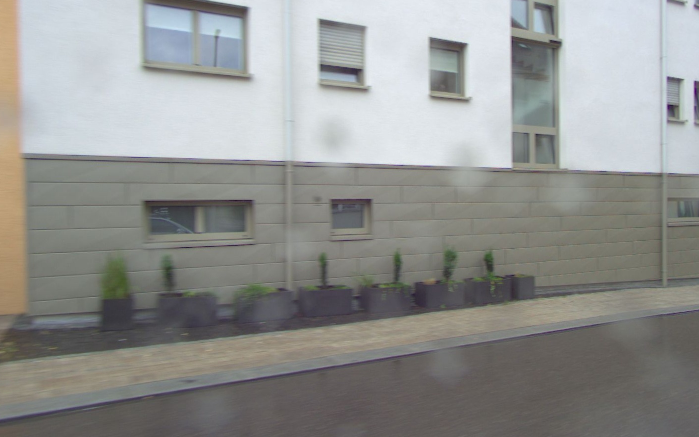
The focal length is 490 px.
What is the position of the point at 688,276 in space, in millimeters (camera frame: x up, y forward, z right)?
(-1430, 12577, 8708)

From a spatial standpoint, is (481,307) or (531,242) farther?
(531,242)

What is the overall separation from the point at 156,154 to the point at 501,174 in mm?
6391

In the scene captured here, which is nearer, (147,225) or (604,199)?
(147,225)

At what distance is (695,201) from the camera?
1288cm

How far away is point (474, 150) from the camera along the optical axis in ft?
30.9

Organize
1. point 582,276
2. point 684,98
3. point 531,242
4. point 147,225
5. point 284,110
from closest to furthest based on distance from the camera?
point 147,225 < point 284,110 < point 531,242 < point 582,276 < point 684,98

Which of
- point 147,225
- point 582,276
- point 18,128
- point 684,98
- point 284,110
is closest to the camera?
point 18,128

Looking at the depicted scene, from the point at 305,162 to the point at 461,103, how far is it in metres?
3.40

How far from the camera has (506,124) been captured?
977 centimetres

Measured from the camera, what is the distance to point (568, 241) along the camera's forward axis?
34.6 ft

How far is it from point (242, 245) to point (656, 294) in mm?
8182

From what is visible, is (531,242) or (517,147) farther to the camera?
(517,147)

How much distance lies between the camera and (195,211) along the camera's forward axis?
7.36m

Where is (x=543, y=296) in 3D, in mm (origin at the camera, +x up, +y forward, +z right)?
(-1401, 9173, 3646)

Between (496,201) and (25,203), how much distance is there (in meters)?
7.89

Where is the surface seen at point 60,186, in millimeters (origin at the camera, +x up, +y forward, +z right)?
(414, 6449, -3836)

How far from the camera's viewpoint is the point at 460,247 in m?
9.34

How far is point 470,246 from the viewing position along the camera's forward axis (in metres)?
9.47

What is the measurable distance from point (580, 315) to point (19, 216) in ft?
27.4

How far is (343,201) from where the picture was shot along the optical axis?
329 inches

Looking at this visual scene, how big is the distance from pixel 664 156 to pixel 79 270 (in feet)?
42.1

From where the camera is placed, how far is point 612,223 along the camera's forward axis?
11.3m
